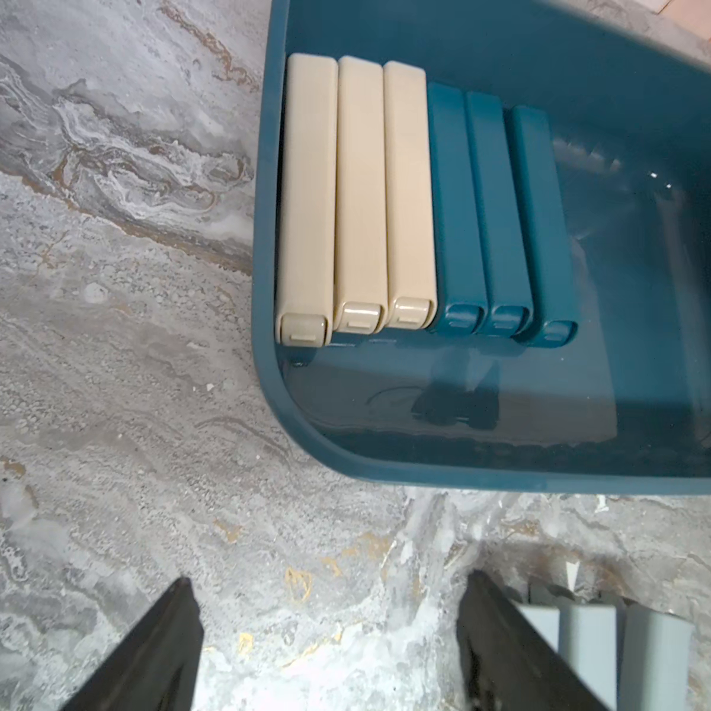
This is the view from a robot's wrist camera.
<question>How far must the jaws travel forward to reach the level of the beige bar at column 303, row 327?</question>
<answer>Roughly 11.0 cm.</answer>
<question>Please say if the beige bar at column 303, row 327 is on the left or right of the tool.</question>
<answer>I'm going with left.</answer>
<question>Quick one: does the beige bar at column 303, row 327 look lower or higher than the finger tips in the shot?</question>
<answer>The beige bar at column 303, row 327 is higher in the shot.</answer>
